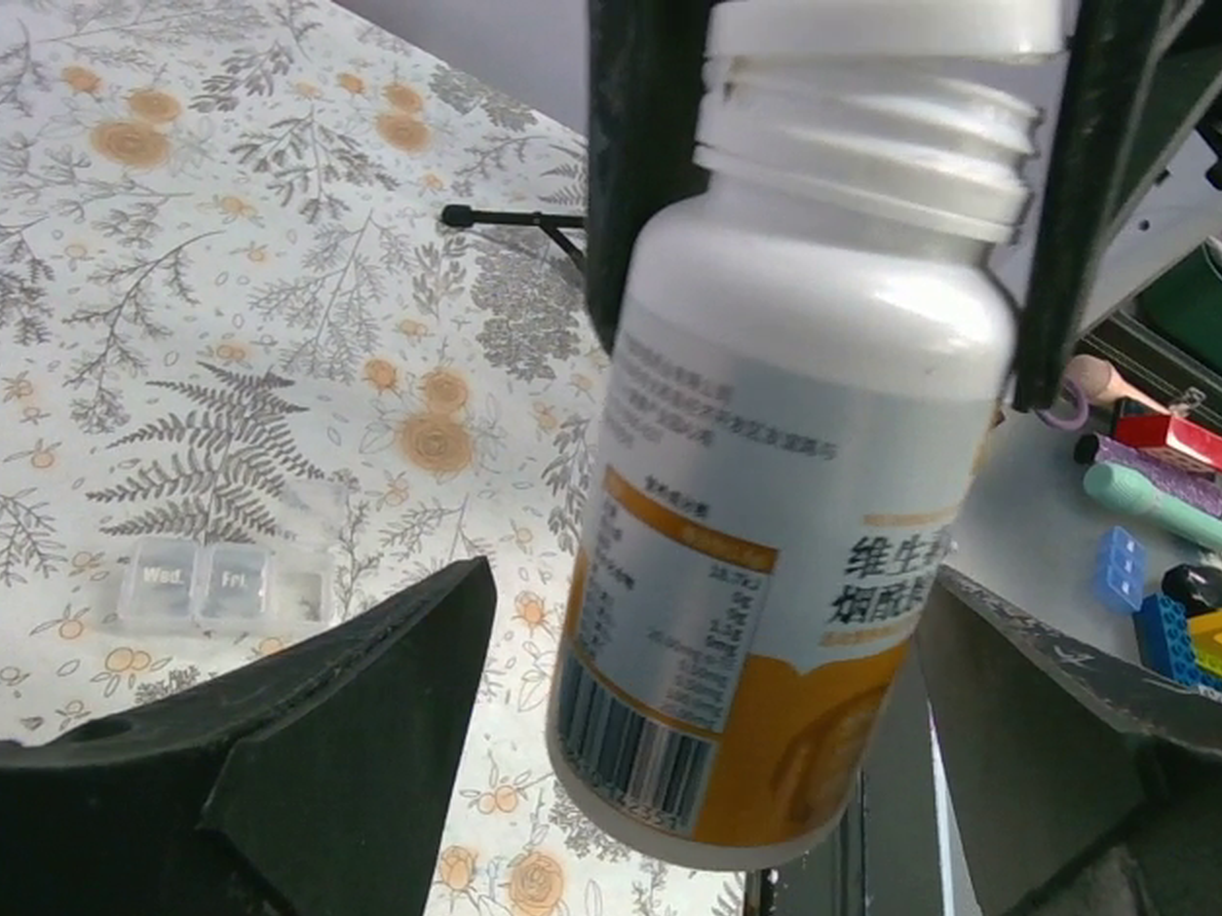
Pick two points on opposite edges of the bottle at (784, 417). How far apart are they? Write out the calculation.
Real size ≈ 4.4 cm
Endpoints: (606, 387), (979, 451)
Apparent size = √((979 - 606)² + (451 - 387)²) = 378 px
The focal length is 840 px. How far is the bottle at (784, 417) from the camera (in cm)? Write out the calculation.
Distance = focal length · real size / apparent size = 840 · 4.4 / 378 = 9.8 cm
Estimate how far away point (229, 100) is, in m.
0.568
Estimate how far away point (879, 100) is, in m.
0.081
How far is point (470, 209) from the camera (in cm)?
60.6
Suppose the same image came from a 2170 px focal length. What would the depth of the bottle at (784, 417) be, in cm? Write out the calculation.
Distance = focal length · real size / apparent size = 2170 · 4.4 / 378 = 25.3 cm
